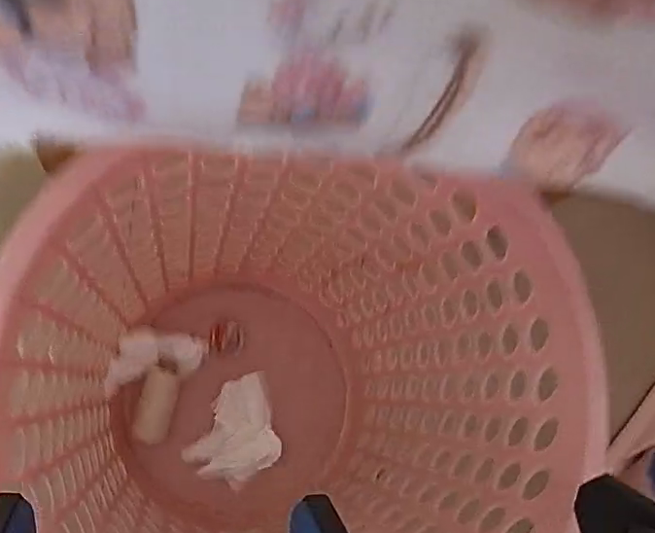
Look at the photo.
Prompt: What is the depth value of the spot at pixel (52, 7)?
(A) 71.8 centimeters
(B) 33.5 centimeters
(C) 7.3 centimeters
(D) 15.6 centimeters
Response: (C)

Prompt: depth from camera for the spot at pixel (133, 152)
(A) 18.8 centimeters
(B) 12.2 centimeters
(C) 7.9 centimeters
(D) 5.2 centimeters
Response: (A)

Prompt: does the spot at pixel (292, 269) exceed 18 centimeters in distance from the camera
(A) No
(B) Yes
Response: (B)

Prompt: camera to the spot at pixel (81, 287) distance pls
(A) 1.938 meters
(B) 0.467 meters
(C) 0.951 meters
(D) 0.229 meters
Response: (D)

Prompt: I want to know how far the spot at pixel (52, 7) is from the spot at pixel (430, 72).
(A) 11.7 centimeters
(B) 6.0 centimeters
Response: (B)

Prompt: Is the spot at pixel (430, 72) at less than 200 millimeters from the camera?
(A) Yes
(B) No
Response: (A)

